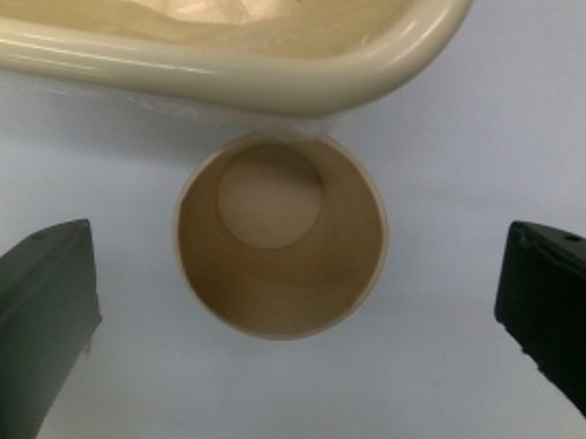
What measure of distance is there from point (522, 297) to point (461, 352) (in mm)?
181

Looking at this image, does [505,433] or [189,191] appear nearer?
[189,191]

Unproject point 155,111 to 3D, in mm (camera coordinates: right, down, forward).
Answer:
(-67, -52, 215)

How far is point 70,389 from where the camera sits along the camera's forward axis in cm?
24.3

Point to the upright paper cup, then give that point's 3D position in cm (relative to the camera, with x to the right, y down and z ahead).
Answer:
[281, 235], at (-0.6, 0.8, 23.2)

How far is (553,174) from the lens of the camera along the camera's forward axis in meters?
0.243

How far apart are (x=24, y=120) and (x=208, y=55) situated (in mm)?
176

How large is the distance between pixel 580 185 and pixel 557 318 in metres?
0.192

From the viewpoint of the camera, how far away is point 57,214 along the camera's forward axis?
0.221 m

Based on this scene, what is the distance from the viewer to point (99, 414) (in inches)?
9.78

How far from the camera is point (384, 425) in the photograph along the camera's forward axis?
10.49 inches

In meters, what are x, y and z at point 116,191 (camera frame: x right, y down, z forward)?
(-0.089, -0.014, 0.221)

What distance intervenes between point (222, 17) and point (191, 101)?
140 millimetres

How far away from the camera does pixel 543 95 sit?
0.233 metres

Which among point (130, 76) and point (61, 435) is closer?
point (130, 76)

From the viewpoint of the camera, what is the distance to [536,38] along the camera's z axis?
227mm

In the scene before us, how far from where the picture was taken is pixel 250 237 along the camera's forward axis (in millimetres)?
231

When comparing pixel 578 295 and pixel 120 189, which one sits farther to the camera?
pixel 120 189
